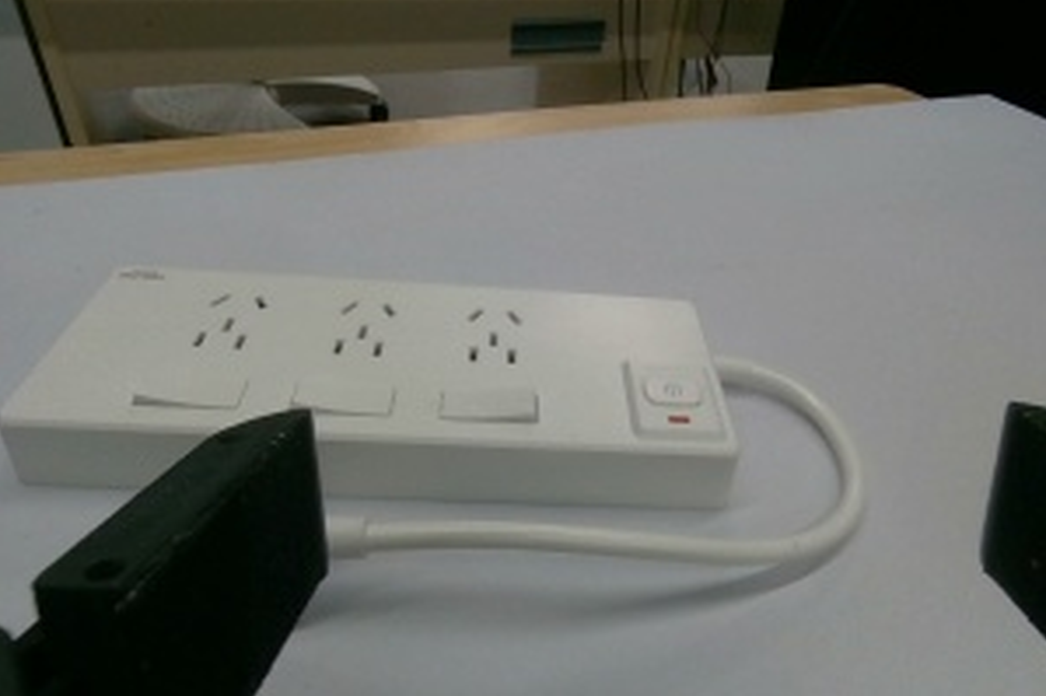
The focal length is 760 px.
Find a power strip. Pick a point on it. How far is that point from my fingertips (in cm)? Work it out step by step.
Where the fingertips would meet: pixel (635, 446), depth ~ 11.4 cm
Power strip: pixel (505, 396), depth ~ 23.5 cm
Ahead = object depth - fingertip depth = 23.5 - 11.4 = 12.1 cm
Right of the fingertips ~ -3.0 cm
Down from the fingertips ~ -0.7 cm
Distance = sqrt(ahead**2 + right**2 + down**2) = sqrt(12.1**2 + (-3.0)**2 + (-0.7)**2) = 12.5 cm
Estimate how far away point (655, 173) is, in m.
0.448
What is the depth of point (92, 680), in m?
0.061
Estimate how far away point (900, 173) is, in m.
0.494
